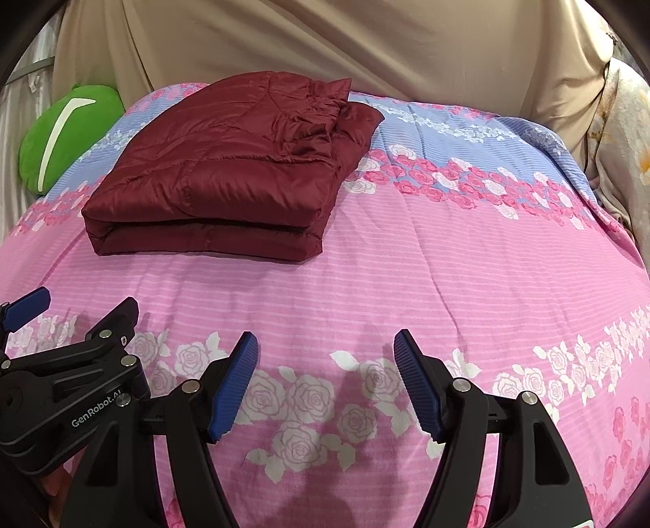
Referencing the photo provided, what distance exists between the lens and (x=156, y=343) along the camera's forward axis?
13.7 centimetres

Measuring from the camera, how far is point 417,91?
44.1cm

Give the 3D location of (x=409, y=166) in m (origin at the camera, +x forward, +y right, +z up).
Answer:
(0.291, 0.105, 0.134)

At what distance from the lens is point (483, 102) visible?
16.80 inches

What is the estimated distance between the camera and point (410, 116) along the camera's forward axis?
0.397 m

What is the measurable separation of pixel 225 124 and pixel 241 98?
6.4 centimetres

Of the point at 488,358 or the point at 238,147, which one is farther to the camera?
the point at 238,147

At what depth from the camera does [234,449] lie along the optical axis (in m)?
0.101

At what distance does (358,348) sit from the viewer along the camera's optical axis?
0.146 meters

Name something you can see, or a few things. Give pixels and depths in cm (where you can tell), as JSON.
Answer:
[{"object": "bed cover", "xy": [466, 265], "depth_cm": 19.0}, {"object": "beige drape", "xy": [365, 49]}]

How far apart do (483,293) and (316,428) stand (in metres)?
0.158

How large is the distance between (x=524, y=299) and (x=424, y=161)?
22.7 centimetres

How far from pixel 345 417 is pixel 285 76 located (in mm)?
386

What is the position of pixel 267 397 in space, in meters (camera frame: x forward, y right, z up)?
(0.124, -0.034, -0.071)

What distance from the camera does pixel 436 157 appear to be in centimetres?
31.6

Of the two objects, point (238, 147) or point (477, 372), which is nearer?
point (477, 372)

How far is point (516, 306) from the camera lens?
6.40 inches

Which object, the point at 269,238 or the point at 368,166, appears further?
the point at 368,166
